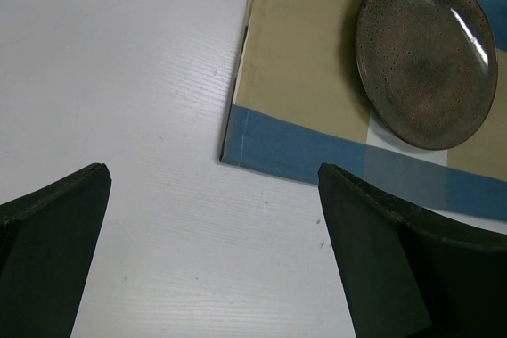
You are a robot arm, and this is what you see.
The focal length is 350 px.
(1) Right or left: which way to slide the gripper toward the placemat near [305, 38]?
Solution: right
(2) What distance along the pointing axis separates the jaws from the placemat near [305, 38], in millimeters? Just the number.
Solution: 258
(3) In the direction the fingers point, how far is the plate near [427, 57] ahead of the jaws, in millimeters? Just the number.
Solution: 284
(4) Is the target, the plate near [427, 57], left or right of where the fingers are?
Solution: right
